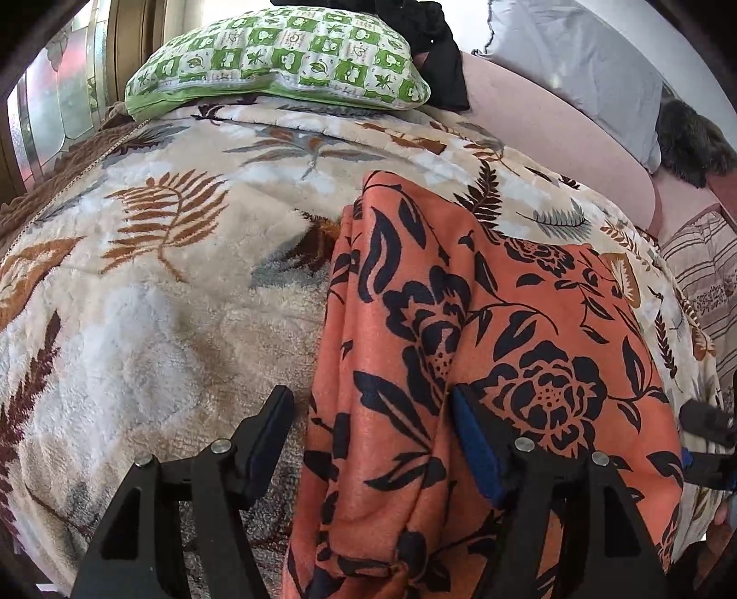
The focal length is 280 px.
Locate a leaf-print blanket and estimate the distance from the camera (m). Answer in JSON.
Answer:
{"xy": [175, 286], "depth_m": 0.126}

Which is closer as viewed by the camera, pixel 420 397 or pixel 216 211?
pixel 420 397

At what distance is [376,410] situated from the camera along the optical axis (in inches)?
3.18

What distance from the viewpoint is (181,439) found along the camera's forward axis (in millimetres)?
94

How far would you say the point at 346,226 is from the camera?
0.15 meters

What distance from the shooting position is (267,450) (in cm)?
8.0

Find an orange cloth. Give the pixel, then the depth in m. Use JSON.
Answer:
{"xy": [465, 332], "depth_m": 0.121}

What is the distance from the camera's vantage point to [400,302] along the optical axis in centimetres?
10.2

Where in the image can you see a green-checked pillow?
(281, 60)

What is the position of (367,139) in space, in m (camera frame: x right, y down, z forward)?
(0.000, -0.212, 0.291)

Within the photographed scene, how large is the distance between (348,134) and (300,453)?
0.33m

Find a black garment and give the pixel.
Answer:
(438, 50)

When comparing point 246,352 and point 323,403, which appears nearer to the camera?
point 323,403

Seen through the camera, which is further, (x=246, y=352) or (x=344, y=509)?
(x=246, y=352)

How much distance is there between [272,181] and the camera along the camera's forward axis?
0.708ft

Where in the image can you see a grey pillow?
[580,69]

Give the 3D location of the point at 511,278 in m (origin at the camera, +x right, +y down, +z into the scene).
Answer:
(0.084, -0.022, 0.148)

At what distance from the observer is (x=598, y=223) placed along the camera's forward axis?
1.298ft

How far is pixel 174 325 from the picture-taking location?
11.5cm

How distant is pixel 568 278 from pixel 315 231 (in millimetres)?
180

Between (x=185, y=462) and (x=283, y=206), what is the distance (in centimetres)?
17.3
